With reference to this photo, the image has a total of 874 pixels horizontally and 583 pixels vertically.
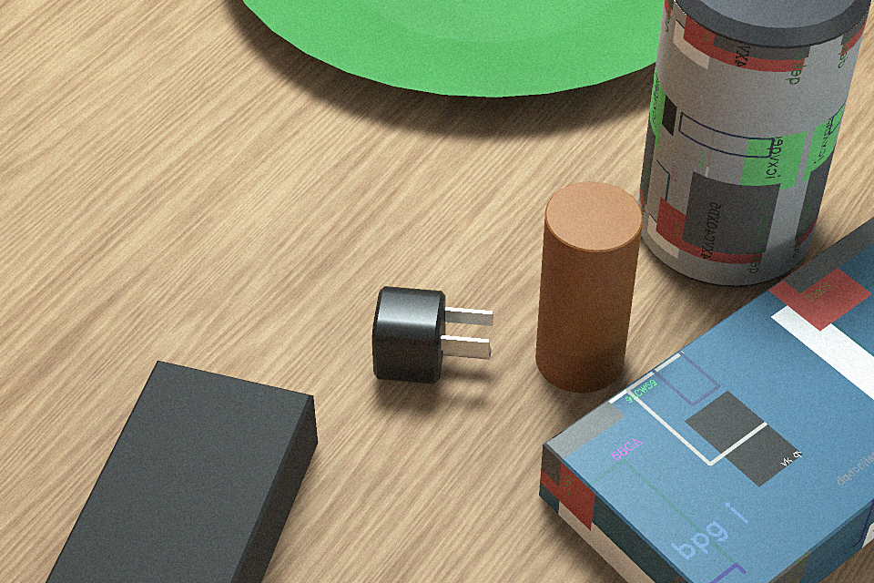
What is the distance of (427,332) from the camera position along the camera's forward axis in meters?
0.552

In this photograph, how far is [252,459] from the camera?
0.518 metres

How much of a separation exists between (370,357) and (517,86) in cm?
13.7

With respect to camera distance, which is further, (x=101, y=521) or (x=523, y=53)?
(x=523, y=53)

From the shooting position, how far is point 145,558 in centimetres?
49.4

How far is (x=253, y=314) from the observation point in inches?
23.41

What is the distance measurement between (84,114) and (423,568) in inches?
10.03

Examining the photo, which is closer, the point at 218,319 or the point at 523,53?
the point at 218,319

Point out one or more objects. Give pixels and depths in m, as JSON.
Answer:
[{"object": "charger", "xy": [421, 334], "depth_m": 0.552}]

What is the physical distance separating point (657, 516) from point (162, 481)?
0.506 feet

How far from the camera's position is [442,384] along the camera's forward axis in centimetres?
57.3

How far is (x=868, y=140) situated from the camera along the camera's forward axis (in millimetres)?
653

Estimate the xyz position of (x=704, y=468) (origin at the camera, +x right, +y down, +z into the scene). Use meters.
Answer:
(0.084, 0.055, 0.513)

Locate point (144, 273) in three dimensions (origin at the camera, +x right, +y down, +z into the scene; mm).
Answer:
(-109, -7, 608)

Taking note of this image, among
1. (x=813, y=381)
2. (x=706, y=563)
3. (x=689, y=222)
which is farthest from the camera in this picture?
(x=689, y=222)

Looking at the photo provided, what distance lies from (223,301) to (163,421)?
0.081 m

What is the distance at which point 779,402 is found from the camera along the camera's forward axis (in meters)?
0.530

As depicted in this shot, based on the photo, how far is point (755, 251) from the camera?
58.3cm
